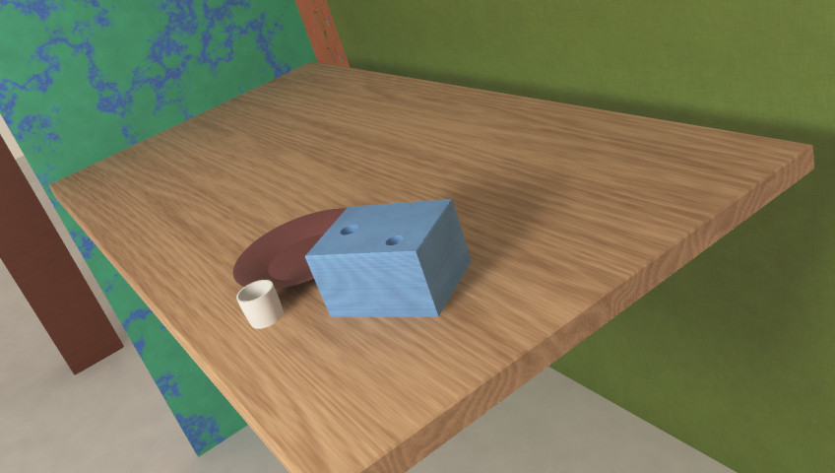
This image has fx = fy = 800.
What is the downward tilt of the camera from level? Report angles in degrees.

27

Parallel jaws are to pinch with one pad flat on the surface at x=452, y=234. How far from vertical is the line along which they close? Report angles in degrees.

90

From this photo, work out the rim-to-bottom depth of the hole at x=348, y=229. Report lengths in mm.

7

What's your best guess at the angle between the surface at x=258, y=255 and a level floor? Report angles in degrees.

20

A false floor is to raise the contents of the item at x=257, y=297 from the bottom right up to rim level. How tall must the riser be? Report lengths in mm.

30

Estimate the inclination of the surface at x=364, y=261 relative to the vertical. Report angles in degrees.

0

